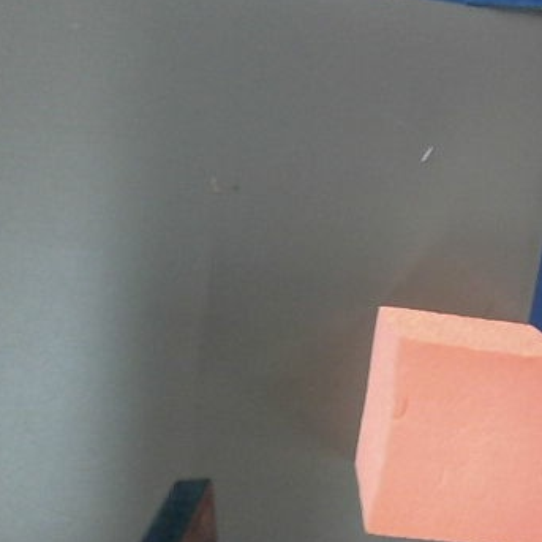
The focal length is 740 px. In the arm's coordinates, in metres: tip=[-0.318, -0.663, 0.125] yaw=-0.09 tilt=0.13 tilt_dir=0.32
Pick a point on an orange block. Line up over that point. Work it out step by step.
Orange block: at (471, 395)
Where the gripper would land: (398, 413)
Gap right in the image ≈ 0.022 m
Gap up in the image ≈ 0.004 m
Image right, in the arm's axes = (cos(yaw), sin(yaw)) = (cos(-0.09), sin(-0.09)) = (0.996, -0.090)
Image up, in the arm's axes = (-sin(yaw), cos(yaw)) = (0.090, 0.996)
Move = gap right · image right + gap up · image up = 0.022 · (0.996, -0.090) + 0.004 · (0.090, 0.996) = (0.022, 0.002) m
Target = tip + move = (-0.318, -0.663) + (0.022, 0.002) = (-0.296, -0.661) m
Distance to move = √(0.022² + 0.002²) = 0.022 m
Lined up already (within 0.02 m)? 0.022 ≥ 0.02, so no
